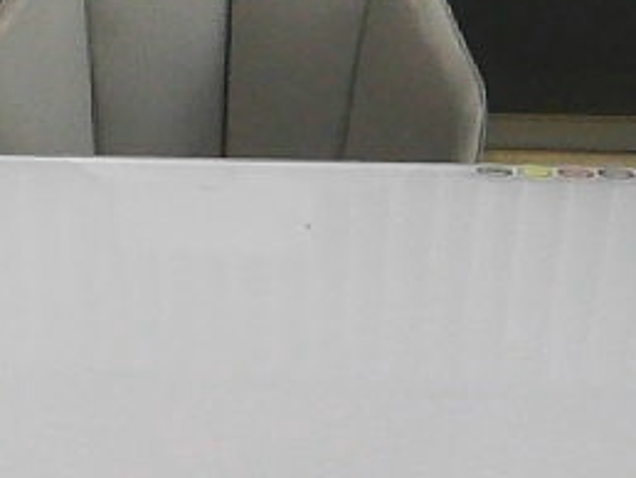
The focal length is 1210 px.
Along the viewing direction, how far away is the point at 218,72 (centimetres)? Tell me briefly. 118.1 centimeters.
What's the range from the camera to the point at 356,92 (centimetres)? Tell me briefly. About 113.5 centimeters.
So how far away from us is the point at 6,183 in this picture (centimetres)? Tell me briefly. Approximately 82.6 centimeters.
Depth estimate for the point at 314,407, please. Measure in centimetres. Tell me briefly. 55.5 centimeters or so.
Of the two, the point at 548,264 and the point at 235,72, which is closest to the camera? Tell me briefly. Closer: the point at 548,264
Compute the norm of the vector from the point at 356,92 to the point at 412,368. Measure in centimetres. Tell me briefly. approx 57.4 centimeters
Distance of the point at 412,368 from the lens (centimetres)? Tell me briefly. Roughly 59.7 centimeters.
